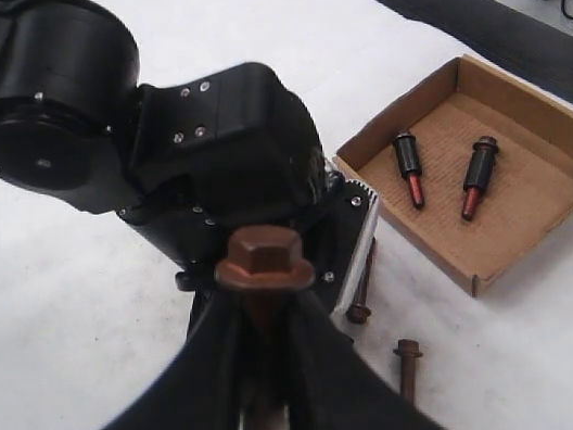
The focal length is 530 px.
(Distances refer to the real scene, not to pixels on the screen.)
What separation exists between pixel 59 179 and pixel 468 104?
1.249 feet

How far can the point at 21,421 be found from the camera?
0.453 m

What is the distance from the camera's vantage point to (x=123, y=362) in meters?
0.456

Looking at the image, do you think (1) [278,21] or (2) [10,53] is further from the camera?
(1) [278,21]

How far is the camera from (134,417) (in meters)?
0.071

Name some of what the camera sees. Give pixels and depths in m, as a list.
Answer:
- held bolt (264, 262): 0.107 m
- cardboard box (405, 225): 0.414 m
- stray bolt (407, 369): 0.388 m

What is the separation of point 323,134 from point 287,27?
0.171 m

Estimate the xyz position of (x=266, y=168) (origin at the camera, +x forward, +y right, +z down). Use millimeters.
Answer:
(232, -9, -20)

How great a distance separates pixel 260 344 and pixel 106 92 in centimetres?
15.1

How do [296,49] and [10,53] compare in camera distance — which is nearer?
[10,53]

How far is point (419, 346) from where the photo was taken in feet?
1.321

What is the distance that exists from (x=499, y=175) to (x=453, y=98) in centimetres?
9.3

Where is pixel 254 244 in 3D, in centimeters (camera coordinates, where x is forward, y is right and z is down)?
(10.6, -0.6, 0.6)

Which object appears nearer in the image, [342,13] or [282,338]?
[282,338]

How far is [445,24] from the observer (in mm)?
550

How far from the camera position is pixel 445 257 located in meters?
0.387

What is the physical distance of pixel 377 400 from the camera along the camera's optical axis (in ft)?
0.254

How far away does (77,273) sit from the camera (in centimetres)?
51.4
